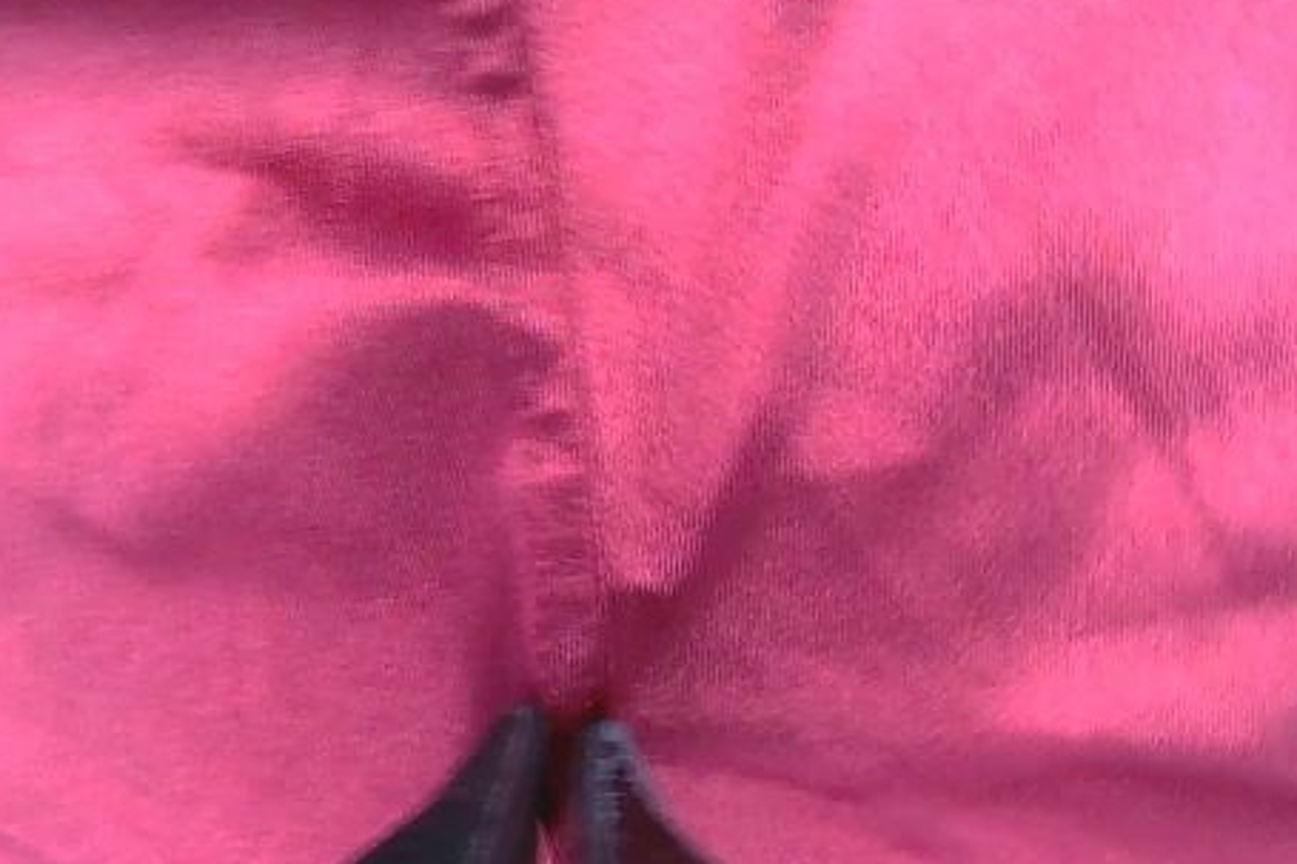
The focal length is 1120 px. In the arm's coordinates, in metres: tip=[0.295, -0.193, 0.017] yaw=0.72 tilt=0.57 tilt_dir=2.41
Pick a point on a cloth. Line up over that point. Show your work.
Cloth: at (836, 323)
Where the gripper would land: (564, 732)
Offset right in the picture: about 0.034 m
Offset up in the picture: about 0.055 m
Picture right, in the arm's axes = (cos(yaw), sin(yaw)) = (cos(0.72), sin(0.72)) = (0.752, 0.659)
Picture up, in the arm's axes = (-sin(yaw), cos(yaw)) = (-0.659, 0.752)
Move = offset right * picture right + offset up * picture up = 0.034 * (0.752, 0.659) + 0.055 * (-0.659, 0.752) = (-0.011, 0.064) m
New position = tip + move = (0.295, -0.193) + (-0.011, 0.064) = (0.284, -0.129) m
Distance to move = sqrt((-0.011)^2 + 0.064^2) = 0.065 m
Already lined up (within 0.02 m)? 0.065 >= 0.02, so no
